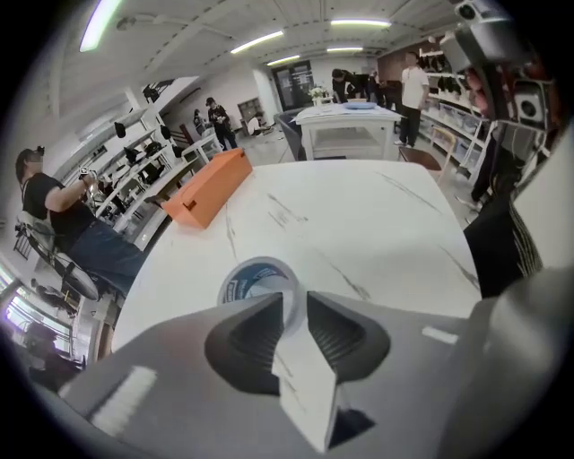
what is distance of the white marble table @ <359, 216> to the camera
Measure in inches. 8.2 inches
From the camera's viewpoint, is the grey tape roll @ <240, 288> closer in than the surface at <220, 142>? yes
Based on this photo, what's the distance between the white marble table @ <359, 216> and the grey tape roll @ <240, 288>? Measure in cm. 20.6 centimetres
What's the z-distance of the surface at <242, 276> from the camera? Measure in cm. 15.3 centimetres
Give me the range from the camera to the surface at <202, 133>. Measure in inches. 89.3 inches
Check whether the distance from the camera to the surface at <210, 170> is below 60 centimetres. yes
